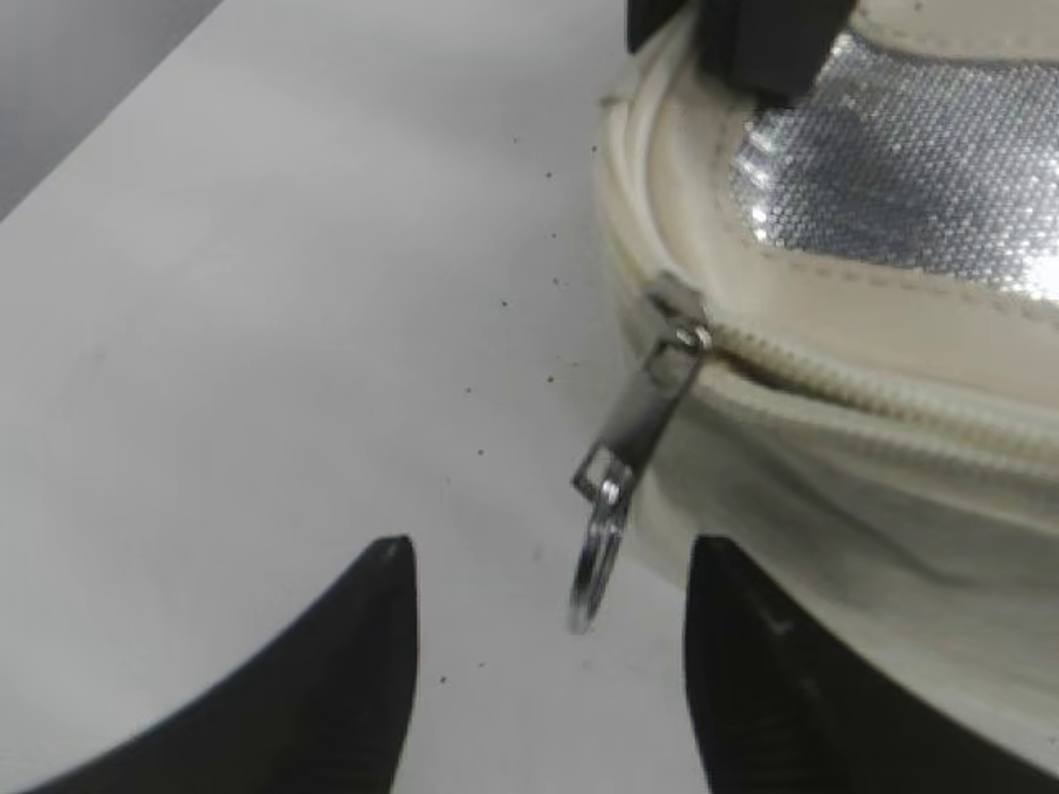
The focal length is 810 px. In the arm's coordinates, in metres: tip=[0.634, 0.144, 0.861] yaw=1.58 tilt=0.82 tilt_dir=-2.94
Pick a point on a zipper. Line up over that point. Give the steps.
Zipper: at (861, 389)
Where the gripper would land: (627, 674)
Gap right in the picture ≈ 0.044 m
Gap up in the picture ≈ 0.024 m
Picture right, in the arm's axes = (cos(yaw), sin(yaw)) = (cos(1.58), sin(1.58)) = (-0.009, 1.000)
Picture up, in the arm's axes = (-sin(yaw), cos(yaw)) = (-1.000, -0.009)
Move = gap right × picture right + gap up × picture up = 0.044 × (-0.009, 1.000) + 0.024 × (-1.000, -0.009) = (-0.024, 0.044) m
New position = tip + move = (0.634, 0.144) + (-0.024, 0.044) = (0.610, 0.188) m
Distance to move = √((-0.024)² + 0.044²) = 0.050 m
Lined up before moving (within 0.02 m)? 0.050 ≥ 0.02, so no
